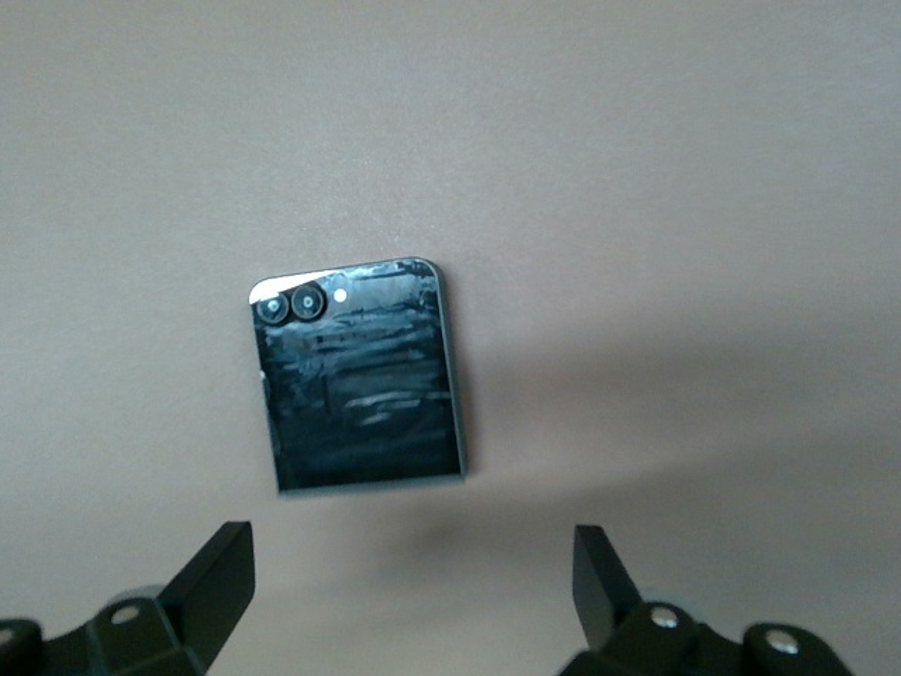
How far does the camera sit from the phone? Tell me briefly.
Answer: Depth: 209 millimetres.
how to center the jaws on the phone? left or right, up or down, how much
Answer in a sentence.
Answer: You'd go 28 millimetres left and 55 millimetres up.
